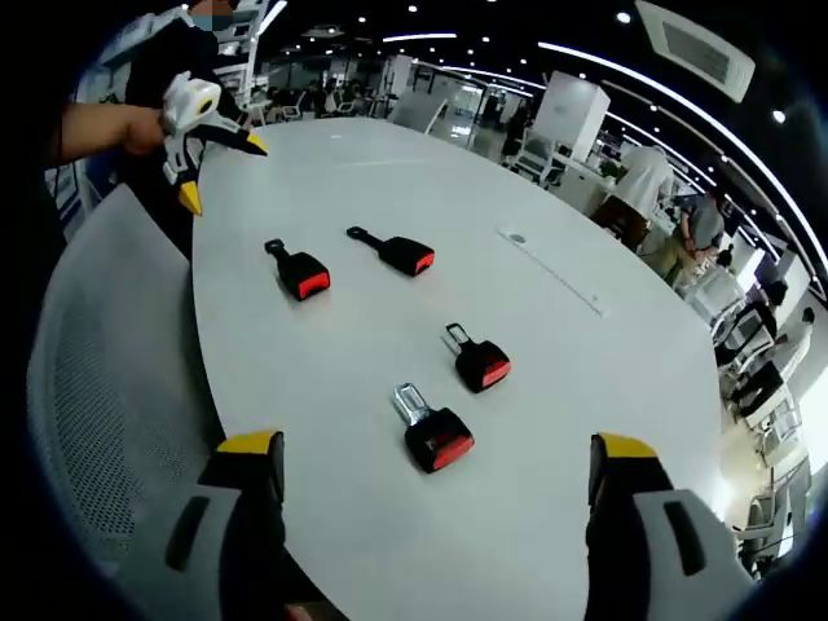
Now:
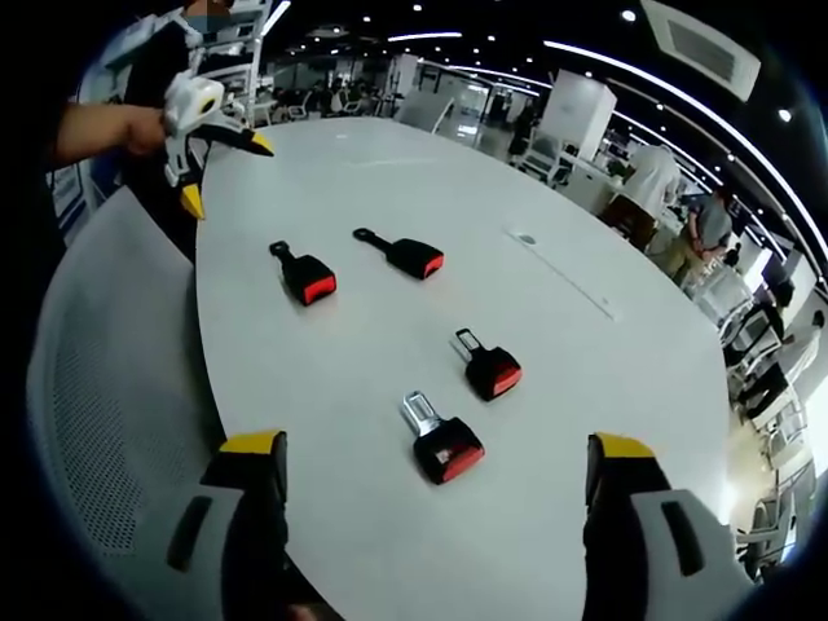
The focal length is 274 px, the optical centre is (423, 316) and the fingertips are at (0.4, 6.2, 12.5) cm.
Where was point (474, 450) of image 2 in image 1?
[463, 439]
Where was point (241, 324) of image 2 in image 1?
[237, 319]
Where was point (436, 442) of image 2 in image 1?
[426, 432]
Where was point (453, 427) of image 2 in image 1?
[443, 417]
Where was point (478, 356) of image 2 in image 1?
[467, 349]
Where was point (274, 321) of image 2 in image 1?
[270, 317]
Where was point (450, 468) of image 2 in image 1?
[440, 457]
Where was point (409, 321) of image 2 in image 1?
[400, 316]
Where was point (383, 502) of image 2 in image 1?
[375, 492]
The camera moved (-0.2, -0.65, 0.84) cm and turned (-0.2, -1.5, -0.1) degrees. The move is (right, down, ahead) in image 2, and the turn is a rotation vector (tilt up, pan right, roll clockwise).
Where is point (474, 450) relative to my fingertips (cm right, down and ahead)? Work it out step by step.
Match in image 1: (463, 439)
Lens distortion: too large to triangulate
Depth by eye ≈ 20.3 cm
Right of the camera ≈ 4.1 cm
Down from the camera ≈ 11.0 cm
From the fingertips = (right, down, depth) - fingertips = (4.1, 11.0, 20.3) - (0.4, 6.2, 12.5) = (3.7, 4.8, 7.8) cm
Between the fingers? no
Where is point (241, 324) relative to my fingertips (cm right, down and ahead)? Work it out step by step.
Match in image 1: (237, 319)
Lens distortion: too large to triangulate
Depth by eye ≈ 27.2 cm
Right of the camera ≈ -21.6 cm
Down from the camera ≈ 0.9 cm
From the fingertips = (right, down, depth) - fingertips = (-21.6, 0.9, 27.2) - (0.4, 6.2, 12.5) = (-22.0, -5.3, 14.7) cm
Between the fingers? no
